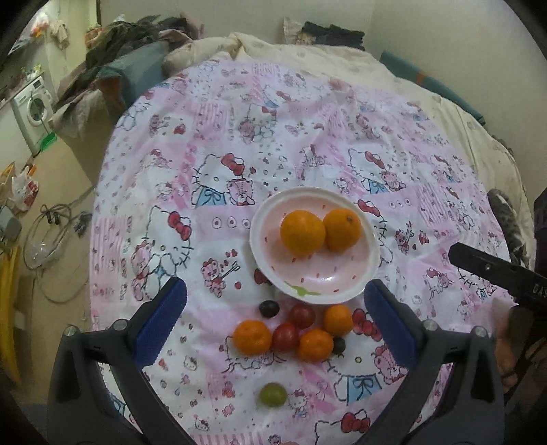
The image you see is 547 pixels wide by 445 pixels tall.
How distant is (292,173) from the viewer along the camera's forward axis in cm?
37.1

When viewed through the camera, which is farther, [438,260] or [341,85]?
[341,85]

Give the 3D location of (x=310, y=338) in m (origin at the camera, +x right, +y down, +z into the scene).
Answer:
(0.041, 0.138, 0.213)

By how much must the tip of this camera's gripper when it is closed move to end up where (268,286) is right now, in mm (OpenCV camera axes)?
(-8, 52, 134)

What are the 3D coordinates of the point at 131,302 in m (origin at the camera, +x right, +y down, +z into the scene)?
(-0.183, 0.106, 0.208)

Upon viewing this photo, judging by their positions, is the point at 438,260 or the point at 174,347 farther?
the point at 438,260

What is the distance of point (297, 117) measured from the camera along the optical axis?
48.8 centimetres

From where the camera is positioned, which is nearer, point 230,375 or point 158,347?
point 158,347

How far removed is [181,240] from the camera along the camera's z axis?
0.272 metres

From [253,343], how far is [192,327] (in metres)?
0.075

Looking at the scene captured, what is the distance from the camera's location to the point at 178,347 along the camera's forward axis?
0.194 metres

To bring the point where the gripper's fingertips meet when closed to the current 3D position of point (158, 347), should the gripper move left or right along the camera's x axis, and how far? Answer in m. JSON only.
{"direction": "left", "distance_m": 0.049}

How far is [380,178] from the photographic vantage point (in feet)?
1.352

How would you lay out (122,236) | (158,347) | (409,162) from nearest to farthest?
(158,347)
(122,236)
(409,162)

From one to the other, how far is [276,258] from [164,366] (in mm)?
209

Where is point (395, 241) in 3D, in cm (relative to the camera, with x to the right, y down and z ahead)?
(21.7, 4.0, 33.5)

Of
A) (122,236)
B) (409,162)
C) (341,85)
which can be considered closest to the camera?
(122,236)

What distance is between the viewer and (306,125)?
474 mm

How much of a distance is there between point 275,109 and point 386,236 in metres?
0.399

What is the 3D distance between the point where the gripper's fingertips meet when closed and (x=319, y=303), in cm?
13.6

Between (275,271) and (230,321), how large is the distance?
0.292ft

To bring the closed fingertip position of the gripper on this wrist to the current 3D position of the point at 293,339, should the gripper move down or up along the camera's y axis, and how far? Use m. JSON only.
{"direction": "down", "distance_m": 0.106}

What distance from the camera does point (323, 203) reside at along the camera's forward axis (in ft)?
1.161

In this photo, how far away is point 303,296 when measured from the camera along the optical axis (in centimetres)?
24.4

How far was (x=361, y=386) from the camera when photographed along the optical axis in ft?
0.607

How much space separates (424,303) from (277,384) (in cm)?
24.9

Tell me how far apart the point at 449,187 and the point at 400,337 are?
0.576m
